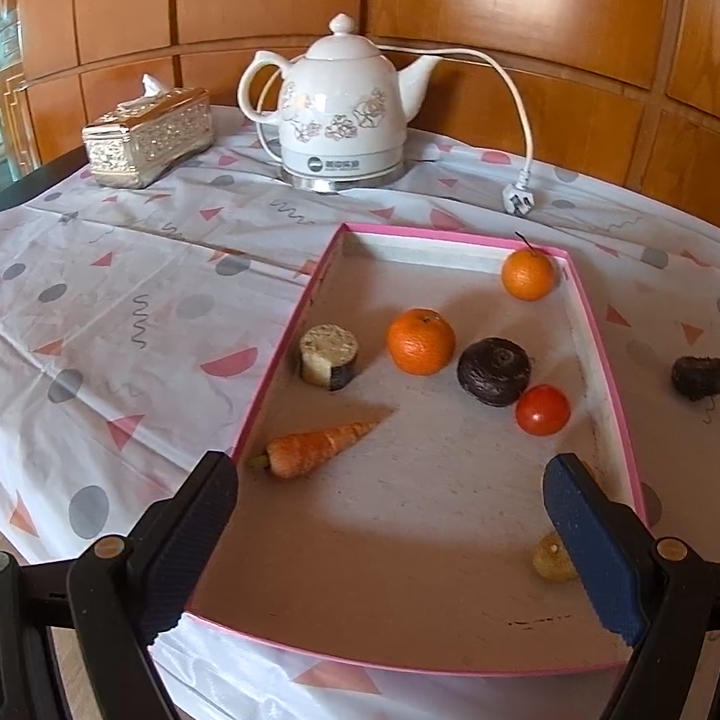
[request] Which is narrower when measured in real life, the dark fruit at (494, 371) or the tomato at (542, 409)?
[reply] tomato
[request] Measured from the camera, is the kettle closer or farther than the tomato at (542, 409)?
[reply] farther
[request] To place the tomato at (542, 409) at the carrot, which direction across the image would it travel, left or right?
[reply] left
[request] How far should the dark fruit at (494, 371) move left/right, up/down and forward/back, in the camera's frame, to reach where the kettle at (343, 112) is? (in cm)
[reply] 10.5 left, 24.9 up, 17.3 forward
[request] Vertically in the frame, which direction is the kettle from the tomato at (542, 409): down or up?
[reply] up
[request] Seen from the wrist camera, is moving the tray at (391, 557) toward the tomato at (542, 409) a move to the right or to the left?
[reply] right
[request] Would you say the kettle is closer to the viewer than the carrot, or farther from the viewer?
[reply] farther
[request] Measured from the camera, is the kettle closer or farther than the tray at (391, 557)?
[reply] farther
